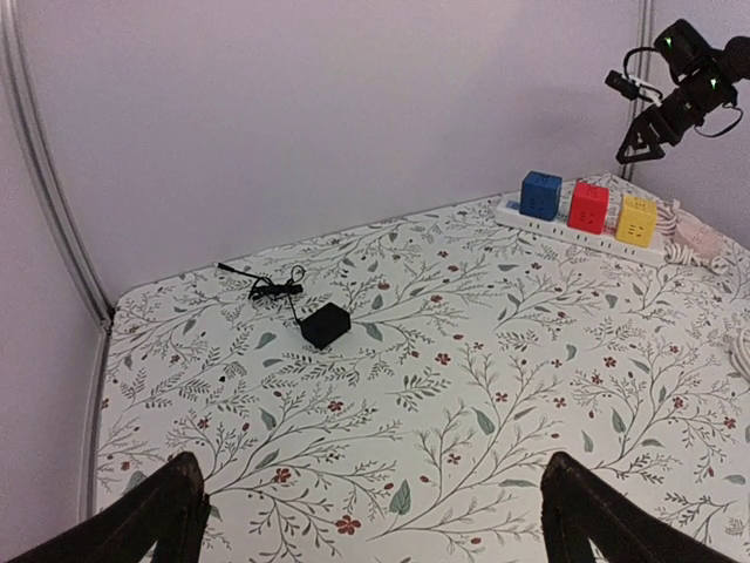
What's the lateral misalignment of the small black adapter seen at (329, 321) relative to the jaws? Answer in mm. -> left 49 millimetres
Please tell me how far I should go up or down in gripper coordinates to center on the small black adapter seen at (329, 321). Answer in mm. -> down 150 millimetres
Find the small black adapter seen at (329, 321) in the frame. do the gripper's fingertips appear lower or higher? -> lower
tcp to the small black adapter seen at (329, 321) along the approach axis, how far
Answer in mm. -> 326 millimetres
